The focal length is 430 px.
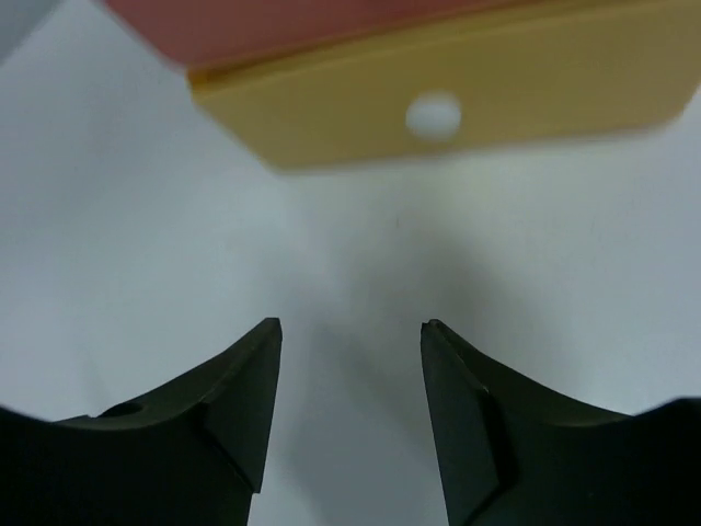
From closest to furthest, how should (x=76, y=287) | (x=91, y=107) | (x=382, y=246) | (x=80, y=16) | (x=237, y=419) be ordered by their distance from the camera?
(x=237, y=419) → (x=382, y=246) → (x=76, y=287) → (x=91, y=107) → (x=80, y=16)

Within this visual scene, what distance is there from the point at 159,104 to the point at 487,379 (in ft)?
0.941

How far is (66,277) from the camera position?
27.0 centimetres

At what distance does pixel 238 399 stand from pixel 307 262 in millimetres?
123

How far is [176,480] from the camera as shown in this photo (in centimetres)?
6.4

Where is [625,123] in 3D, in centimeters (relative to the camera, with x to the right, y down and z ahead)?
(10.6, -5.7, 16.8)

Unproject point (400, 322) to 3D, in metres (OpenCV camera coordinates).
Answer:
(0.019, 0.024, 0.191)

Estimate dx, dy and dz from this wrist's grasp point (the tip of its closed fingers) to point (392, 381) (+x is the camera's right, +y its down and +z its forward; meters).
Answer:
(0.017, 0.027, 0.037)

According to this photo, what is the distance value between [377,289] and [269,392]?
82 millimetres

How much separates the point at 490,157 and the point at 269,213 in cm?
11.5

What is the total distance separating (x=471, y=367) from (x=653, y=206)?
12.5cm

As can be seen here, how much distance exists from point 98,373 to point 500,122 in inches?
9.62

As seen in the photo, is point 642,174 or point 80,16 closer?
point 642,174

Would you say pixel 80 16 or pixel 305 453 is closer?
pixel 305 453

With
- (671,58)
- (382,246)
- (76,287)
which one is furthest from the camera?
(76,287)

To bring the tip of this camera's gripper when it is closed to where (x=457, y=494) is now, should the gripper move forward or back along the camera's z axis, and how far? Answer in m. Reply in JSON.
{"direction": "back", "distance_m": 0.046}

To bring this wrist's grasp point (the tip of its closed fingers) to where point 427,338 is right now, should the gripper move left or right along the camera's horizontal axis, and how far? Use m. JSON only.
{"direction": "right", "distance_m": 0.026}

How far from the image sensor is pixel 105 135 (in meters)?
0.297

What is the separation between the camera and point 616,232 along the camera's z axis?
17.3 centimetres

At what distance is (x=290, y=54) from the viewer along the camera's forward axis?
0.481 ft

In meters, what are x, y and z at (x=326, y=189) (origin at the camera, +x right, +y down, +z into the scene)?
(-0.016, -0.041, 0.223)

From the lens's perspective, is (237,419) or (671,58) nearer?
(237,419)

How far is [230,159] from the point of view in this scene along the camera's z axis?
252 mm

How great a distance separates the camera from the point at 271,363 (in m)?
0.134

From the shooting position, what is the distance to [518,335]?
0.174 meters

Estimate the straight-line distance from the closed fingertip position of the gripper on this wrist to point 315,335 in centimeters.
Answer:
5.7

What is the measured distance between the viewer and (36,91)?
342mm
